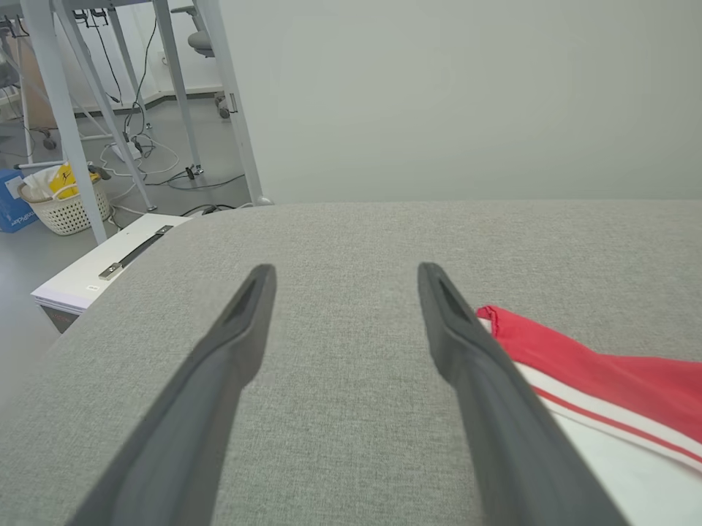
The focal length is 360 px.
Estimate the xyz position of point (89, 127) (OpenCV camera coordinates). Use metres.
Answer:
(-1.827, -0.952, 2.345)

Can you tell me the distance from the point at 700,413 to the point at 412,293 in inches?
7.30

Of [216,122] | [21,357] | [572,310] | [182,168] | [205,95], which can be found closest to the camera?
[572,310]

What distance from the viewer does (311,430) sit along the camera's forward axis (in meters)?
0.226

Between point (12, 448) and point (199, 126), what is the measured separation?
2447 mm

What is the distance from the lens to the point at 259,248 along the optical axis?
39.3 centimetres

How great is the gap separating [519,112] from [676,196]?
318 millimetres

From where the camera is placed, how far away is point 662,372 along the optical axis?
8.26 inches

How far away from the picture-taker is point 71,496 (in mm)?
203

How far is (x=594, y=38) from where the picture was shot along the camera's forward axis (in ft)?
1.657

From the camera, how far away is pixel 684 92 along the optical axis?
0.528m

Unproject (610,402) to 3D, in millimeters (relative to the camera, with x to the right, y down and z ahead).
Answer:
(141, 75, 198)

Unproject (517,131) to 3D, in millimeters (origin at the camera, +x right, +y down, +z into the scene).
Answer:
(280, -222, 603)

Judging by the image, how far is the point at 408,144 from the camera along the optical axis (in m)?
0.648

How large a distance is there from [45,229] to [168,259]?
141.8cm

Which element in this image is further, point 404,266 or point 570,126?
point 570,126

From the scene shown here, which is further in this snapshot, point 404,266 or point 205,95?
point 205,95

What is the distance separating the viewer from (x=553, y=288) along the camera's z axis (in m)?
0.302

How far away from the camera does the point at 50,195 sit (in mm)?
1228

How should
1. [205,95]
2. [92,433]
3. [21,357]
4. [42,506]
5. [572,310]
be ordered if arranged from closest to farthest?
[42,506]
[92,433]
[572,310]
[21,357]
[205,95]

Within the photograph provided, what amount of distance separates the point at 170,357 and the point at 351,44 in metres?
0.533

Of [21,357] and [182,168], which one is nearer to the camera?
[21,357]

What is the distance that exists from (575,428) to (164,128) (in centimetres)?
269.8
